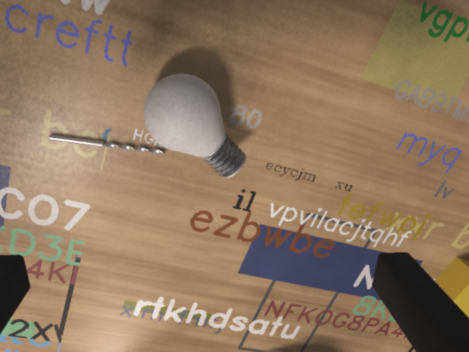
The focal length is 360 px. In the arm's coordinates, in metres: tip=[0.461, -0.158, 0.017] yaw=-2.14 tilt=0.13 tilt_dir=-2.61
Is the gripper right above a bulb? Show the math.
Bulb: pixel (191, 122)
Where the gripper would land: (179, 151)
Gap right in the image ≈ 0.004 m
Gap up in the image ≈ 0.017 m
Image right, in the arm's axes = (cos(yaw), sin(yaw)) = (cos(-2.14), sin(-2.14)) = (-0.539, -0.842)
Image up, in the arm's axes = (-sin(yaw), cos(yaw)) = (0.842, -0.539)
Move = gap right × image right + gap up × image up = 0.004 × (-0.539, -0.842) + 0.017 × (0.842, -0.539) = (0.012, -0.013) m
New position = tip + move = (0.461, -0.158) + (0.012, -0.013) = (0.473, -0.171) m
Length of the move = √(0.012² + (-0.013)²) = 0.018 m
Lined up (within 0.02 m)? 0.018 < 0.02, so yes
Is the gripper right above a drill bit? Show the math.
Drill bit: pixel (101, 144)
Where the gripper would land: (179, 151)
Gap right in the image ≈ -0.039 m
Gap up in the image ≈ -0.002 m
Image right, in the arm's axes = (cos(yaw), sin(yaw)) = (cos(-2.14), sin(-2.14)) = (-0.539, -0.842)
Image up, in the arm's axes = (-sin(yaw), cos(yaw)) = (0.842, -0.539)
Move = gap right × image right + gap up × image up = -0.039 × (-0.539, -0.842) + (-0.002) × (0.842, -0.539) = (0.019, 0.034) m
New position = tip + move = (0.461, -0.158) + (0.019, 0.034) = (0.480, -0.124) m
Length of the move = √(0.019² + 0.034²) = 0.039 m
Lined up (within 0.02 m)? 0.039 ≥ 0.02, so no
